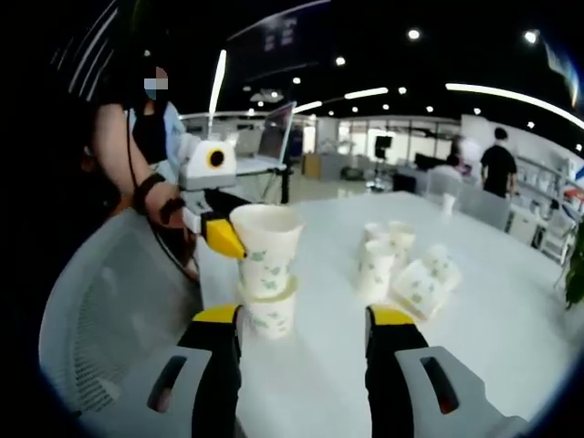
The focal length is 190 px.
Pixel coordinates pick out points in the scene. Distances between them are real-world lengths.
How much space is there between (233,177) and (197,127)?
614.7 cm

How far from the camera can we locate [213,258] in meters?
0.382

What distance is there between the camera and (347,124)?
508.3cm

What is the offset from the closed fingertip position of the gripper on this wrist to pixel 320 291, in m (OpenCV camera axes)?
(0.020, 0.062, 0.183)

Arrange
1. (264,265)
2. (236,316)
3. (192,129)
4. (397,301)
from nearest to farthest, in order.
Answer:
(236,316)
(264,265)
(397,301)
(192,129)

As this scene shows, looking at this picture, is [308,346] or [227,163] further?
[227,163]

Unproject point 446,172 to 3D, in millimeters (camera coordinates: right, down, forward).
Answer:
(1691, -577, 1744)

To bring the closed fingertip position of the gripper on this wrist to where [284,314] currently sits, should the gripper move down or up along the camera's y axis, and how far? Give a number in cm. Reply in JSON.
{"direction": "down", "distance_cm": 4.8}

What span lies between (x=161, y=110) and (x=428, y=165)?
510.9 centimetres

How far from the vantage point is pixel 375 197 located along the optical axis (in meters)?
0.945

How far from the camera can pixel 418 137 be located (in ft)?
14.375

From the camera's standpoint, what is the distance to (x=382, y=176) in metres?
4.928

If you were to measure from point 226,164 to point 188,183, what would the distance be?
58mm

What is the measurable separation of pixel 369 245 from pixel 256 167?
0.503m

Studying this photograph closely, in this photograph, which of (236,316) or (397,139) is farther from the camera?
(397,139)

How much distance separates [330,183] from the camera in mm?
4973

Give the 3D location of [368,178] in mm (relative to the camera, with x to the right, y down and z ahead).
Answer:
(1897, -1257, 5223)

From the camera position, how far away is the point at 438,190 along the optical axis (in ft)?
6.067

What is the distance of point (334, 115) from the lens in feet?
16.933

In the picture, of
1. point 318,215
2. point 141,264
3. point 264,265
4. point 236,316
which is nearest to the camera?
point 236,316

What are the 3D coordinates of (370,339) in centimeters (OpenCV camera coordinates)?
(3.4, 5.8, 7.9)

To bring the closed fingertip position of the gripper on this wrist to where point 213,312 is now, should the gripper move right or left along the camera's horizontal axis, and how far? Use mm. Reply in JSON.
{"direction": "left", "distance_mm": 58}

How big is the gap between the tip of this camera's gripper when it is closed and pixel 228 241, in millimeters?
89

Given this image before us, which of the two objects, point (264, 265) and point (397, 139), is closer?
point (264, 265)

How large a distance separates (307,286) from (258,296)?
153mm

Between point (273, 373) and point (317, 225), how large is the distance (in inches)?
17.39

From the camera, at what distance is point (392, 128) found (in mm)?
4805
